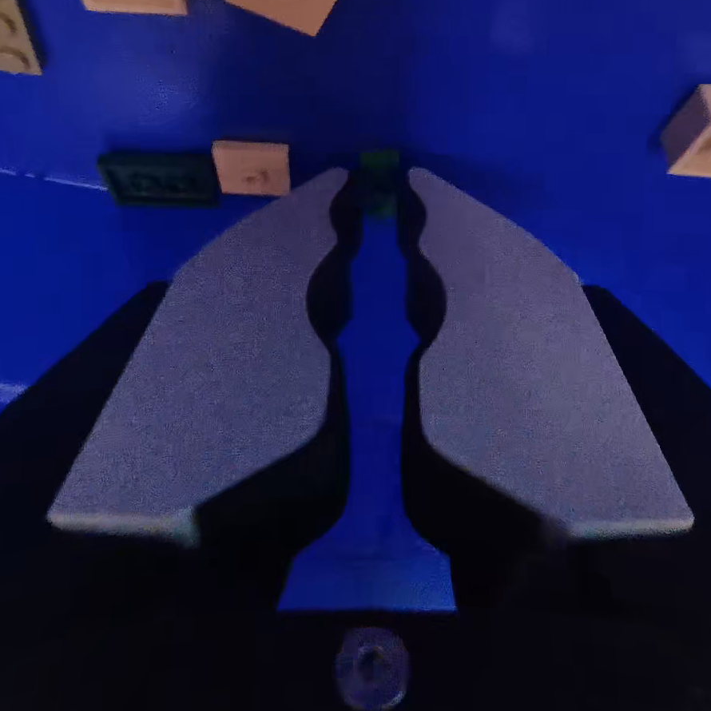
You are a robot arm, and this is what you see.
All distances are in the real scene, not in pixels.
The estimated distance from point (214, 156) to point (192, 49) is 2.8 cm.
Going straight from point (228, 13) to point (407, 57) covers 3.3 cm.
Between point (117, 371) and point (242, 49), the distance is 6.3 cm.
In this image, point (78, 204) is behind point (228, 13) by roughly 4.8 cm.
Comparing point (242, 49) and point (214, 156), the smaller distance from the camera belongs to point (242, 49).
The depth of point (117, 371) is 8.2 cm.
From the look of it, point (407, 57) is 10.9 cm from the camera.
